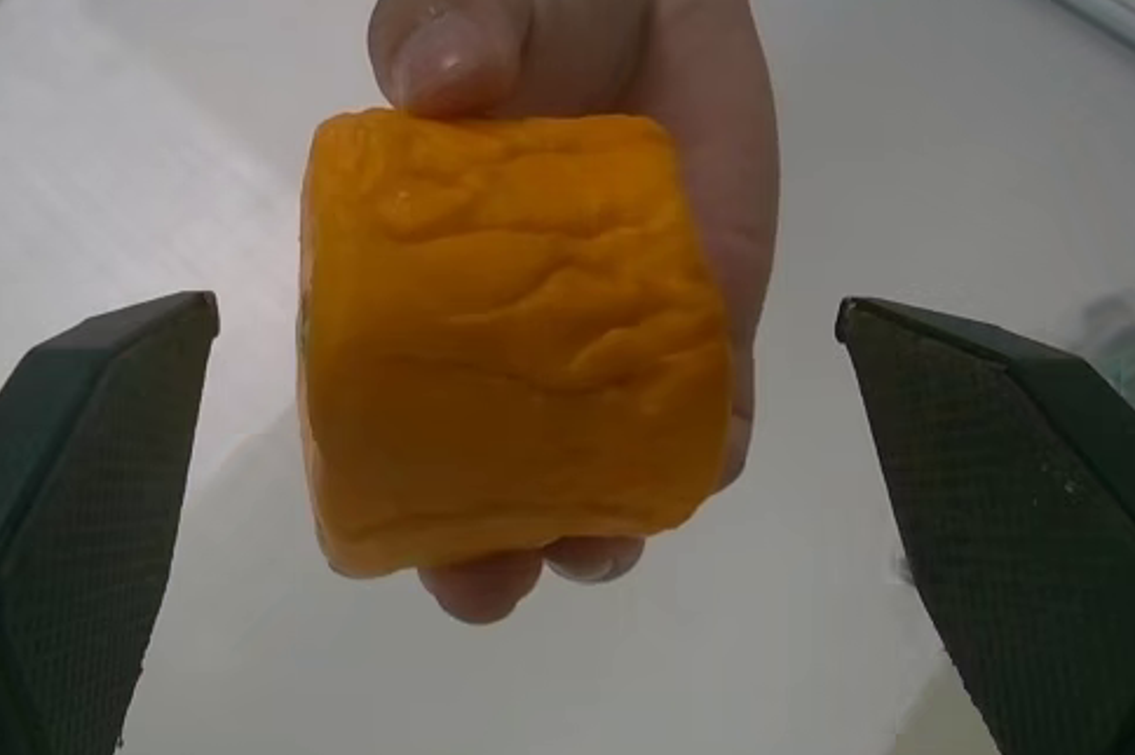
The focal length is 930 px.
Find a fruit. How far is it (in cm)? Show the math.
Location: (505, 329)
Edge pixels: (298, 342), (730, 342)
Span in pixels = 730 - 298 = 432 px
Real span: about 4.9 cm
Distance from the camera = focal length * real span / span in pixels = 930 * 4.9 / 432 = 10.5 cm
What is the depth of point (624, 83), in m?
0.19
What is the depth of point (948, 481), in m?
0.09
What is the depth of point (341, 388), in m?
0.10
